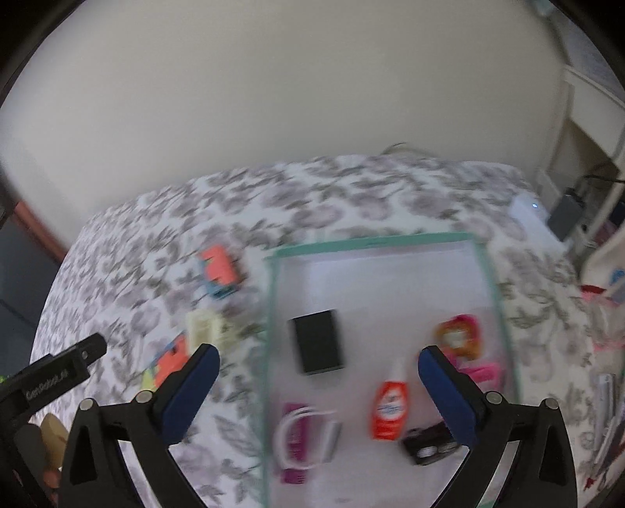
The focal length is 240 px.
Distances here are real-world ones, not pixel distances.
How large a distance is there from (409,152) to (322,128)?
16.8cm

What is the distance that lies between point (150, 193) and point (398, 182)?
0.568 m

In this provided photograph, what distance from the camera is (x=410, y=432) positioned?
165 millimetres

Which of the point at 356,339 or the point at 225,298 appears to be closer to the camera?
the point at 356,339

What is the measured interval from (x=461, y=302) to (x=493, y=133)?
1.199 ft

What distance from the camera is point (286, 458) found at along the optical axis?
149 mm

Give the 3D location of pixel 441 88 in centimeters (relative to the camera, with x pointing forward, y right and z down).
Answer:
(27.1, 20.9, -31.4)

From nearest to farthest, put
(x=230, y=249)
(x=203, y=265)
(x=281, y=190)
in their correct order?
1. (x=203, y=265)
2. (x=230, y=249)
3. (x=281, y=190)

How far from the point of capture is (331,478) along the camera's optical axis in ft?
0.513

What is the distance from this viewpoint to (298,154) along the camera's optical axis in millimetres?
421

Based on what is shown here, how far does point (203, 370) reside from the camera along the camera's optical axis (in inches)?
3.52

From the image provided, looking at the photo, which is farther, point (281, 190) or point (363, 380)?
point (281, 190)

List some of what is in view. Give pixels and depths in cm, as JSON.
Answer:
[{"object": "tray", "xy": [394, 239], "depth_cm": 24.7}]

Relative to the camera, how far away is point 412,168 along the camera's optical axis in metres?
0.347

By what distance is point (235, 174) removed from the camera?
0.419 meters

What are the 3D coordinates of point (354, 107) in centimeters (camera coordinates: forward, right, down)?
(33.4, 6.5, -28.6)

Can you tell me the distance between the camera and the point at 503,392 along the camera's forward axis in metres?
0.160

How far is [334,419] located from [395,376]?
66mm
